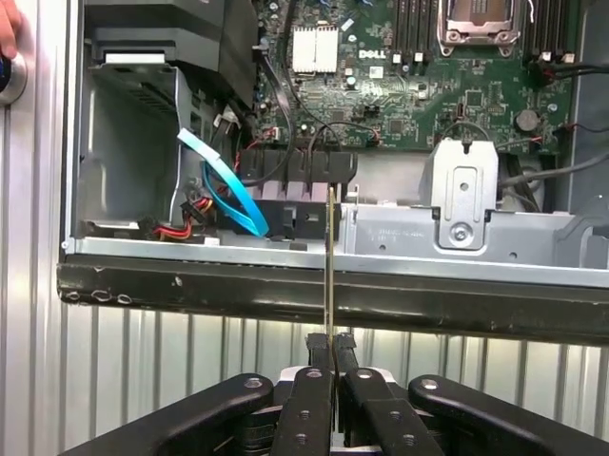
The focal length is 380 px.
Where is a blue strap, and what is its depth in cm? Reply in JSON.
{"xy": [204, 149], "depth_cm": 25.8}
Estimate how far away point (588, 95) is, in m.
0.335
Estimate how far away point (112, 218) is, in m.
0.308
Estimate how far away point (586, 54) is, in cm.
34.1
